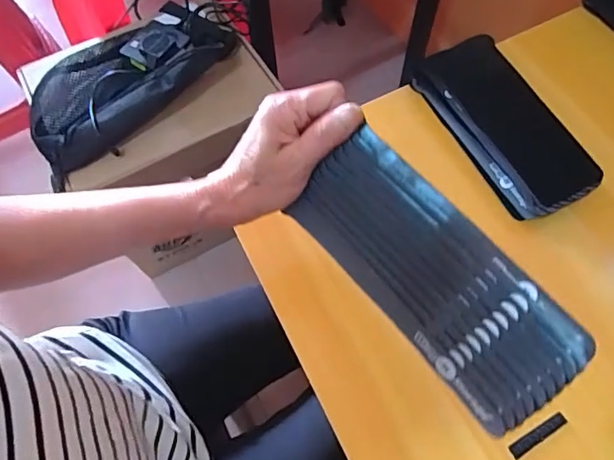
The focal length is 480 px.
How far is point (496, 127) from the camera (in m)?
0.48
